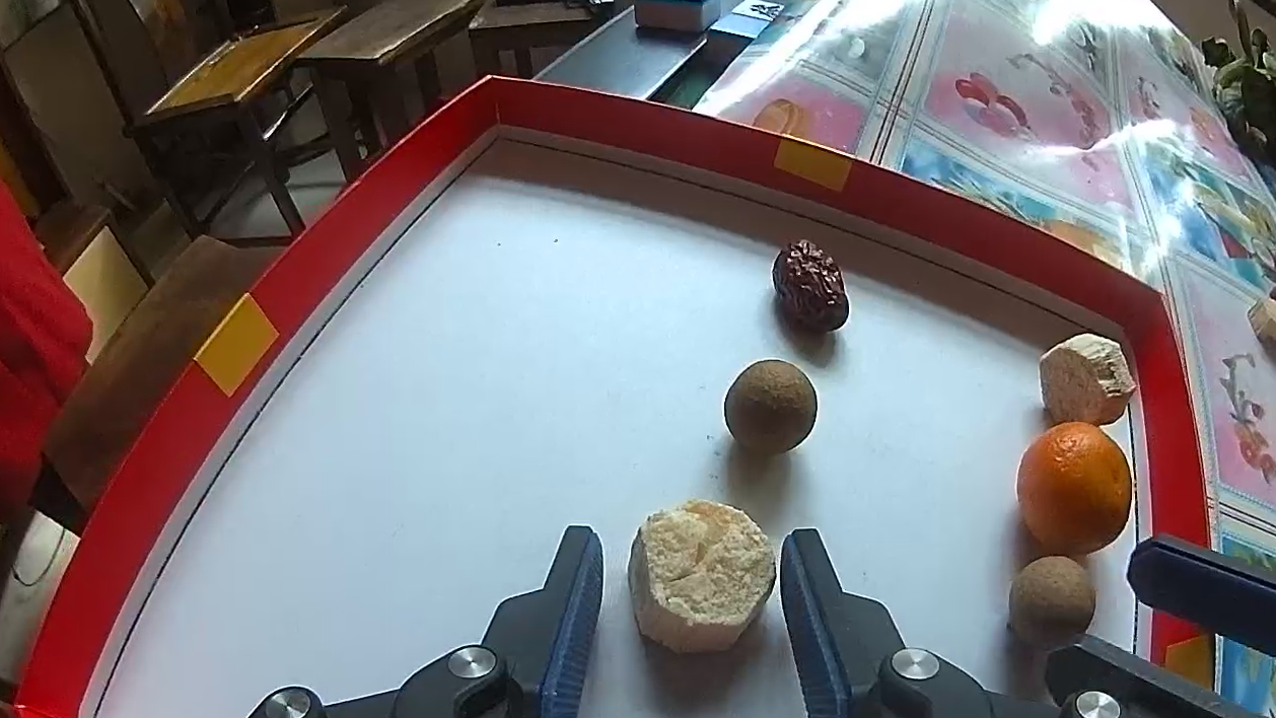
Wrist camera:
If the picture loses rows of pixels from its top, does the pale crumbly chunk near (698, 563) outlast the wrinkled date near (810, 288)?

yes

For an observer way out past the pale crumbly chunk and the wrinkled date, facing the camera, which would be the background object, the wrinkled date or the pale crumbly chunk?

the pale crumbly chunk

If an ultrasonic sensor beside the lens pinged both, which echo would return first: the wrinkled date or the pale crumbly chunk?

the pale crumbly chunk

